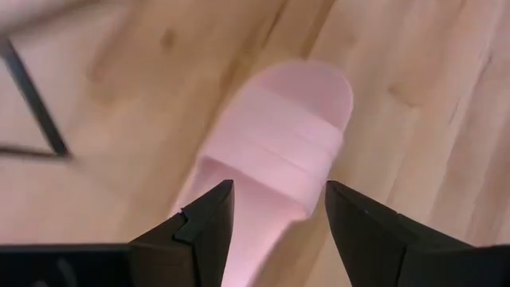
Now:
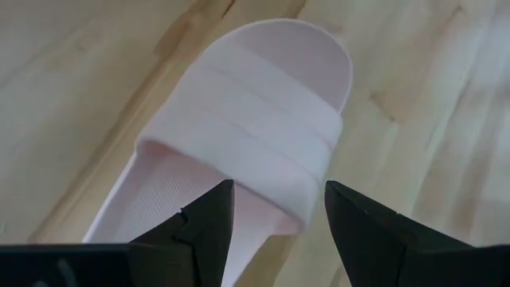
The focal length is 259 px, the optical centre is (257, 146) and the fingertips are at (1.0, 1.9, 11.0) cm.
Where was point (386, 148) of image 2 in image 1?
[408, 132]
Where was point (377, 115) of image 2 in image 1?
[395, 104]
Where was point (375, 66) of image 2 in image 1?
[389, 64]
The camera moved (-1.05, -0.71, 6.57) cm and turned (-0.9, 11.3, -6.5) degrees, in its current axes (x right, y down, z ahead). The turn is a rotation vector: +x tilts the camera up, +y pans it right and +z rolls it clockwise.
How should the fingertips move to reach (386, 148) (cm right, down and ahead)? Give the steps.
Same point in image 1: (408, 132)
Lens distortion: small
Corrected for the turn = (408, 132) rotated by (0.9, -11.3, 6.5) degrees = (347, 142)
Parallax in x = 347 - 386 = -39 px
Pixels from centre = 347 - 257 = 90 px
Depth = (focal length × move right - pixels from centre × move ahead) / parallax = (259 × (-1.05) - 90 × 6.57) / (-39) = (-271.95 - 591.3) / (-39) = -863.25 / (-39) = 22.1 cm
Right of the camera = (x - centre x) × depth / focal length = (386 - 257) × 22.1 / 259 = 11.0 cm
Down from the camera = (y - centre y) × depth / focal length = (148 - 146) × 22.1 / 259 = 0.2 cm
Offset = (right, down, depth) - fingertips = (11.0, 0.2, 22.1) - (1.0, 1.9, 11.0) = (10.0, -1.7, 11.1) cm
Between the fingers? no
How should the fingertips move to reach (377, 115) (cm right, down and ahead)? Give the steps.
Same point in image 1: (395, 104)
Lens distortion: small
Corrected for the turn = (395, 104) rotated by (0.9, -11.3, 6.5) degrees = (339, 115)
Parallax in x = 339 - 377 = -38 px
Pixels from centre = 339 - 257 = 82 px
Depth = (focal length × move right - pixels from centre × move ahead) / parallax = (259 × (-1.05) - 82 × 6.57) / (-38) = (-271.95 - 538.74) / (-38) = -810.69 / (-38) = 21.3 cm
Right of the camera = (x - centre x) × depth / focal length = (377 - 257) × 21.3 / 259 = 9.9 cm
Down from the camera = (y - centre y) × depth / focal length = (115 - 146) × 21.3 / 259 = -2.5 cm
Offset = (right, down, depth) - fingertips = (9.9, -2.5, 21.3) - (1.0, 1.9, 11.0) = (8.9, -4.4, 10.3) cm
Between the fingers? no
